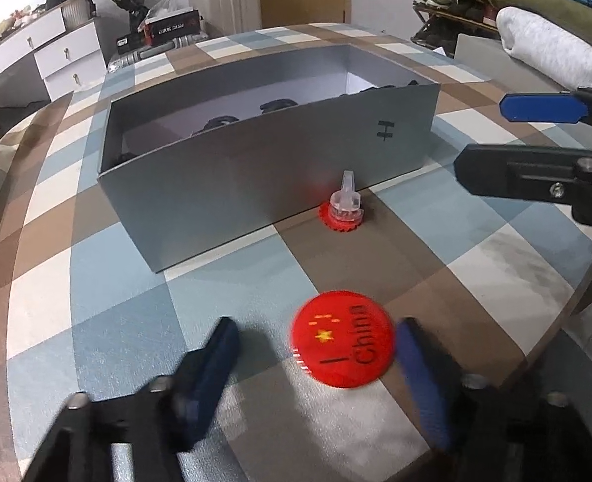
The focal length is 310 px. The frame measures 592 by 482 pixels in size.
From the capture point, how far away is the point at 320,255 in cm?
15.1

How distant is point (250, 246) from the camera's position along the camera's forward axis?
15.7 cm

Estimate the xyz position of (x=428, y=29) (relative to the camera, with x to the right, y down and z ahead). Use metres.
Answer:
(0.716, -1.198, 1.293)

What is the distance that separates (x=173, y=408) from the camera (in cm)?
6.9

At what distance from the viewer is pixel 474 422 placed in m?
0.053

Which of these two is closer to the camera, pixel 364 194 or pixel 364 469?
pixel 364 469

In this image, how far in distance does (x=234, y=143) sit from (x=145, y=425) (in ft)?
0.350

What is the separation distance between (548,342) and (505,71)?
1.360 feet

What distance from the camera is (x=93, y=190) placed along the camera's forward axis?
0.663 ft

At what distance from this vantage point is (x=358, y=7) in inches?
70.56

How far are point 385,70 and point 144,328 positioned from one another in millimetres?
215

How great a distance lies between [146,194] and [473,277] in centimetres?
15.9

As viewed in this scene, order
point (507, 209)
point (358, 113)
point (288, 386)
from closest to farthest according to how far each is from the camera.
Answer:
point (288, 386), point (358, 113), point (507, 209)

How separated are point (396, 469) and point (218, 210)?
0.444ft

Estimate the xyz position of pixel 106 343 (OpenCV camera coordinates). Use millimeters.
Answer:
(-94, 49, 123)

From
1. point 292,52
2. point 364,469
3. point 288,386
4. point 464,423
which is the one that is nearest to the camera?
point 464,423

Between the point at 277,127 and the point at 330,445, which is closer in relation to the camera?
the point at 330,445

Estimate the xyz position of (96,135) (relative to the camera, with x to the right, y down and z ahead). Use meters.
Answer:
(-0.221, -0.115, 0.268)

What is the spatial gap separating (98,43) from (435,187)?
1612 millimetres

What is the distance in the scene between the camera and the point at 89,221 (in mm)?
179

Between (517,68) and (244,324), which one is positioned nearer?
(244,324)

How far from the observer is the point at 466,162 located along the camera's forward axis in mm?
90

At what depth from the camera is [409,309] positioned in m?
0.128
